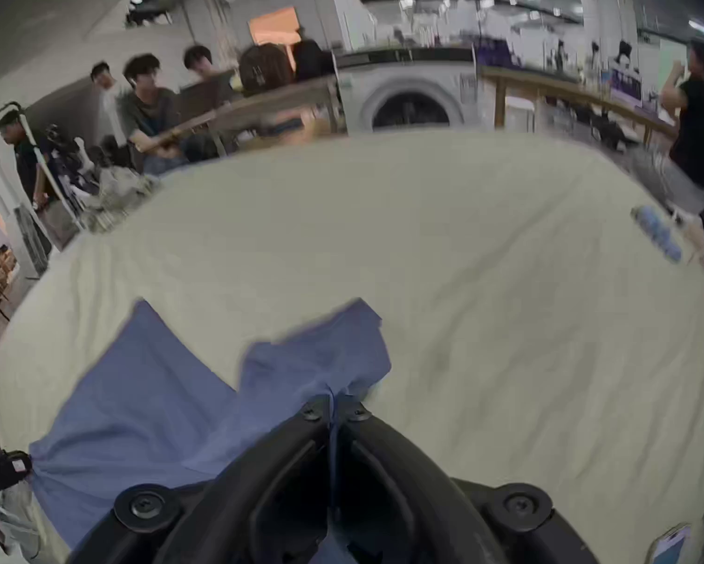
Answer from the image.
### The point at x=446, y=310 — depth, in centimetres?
25.3 cm

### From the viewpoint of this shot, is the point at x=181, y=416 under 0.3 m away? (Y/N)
Y

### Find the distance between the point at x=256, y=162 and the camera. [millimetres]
716 mm

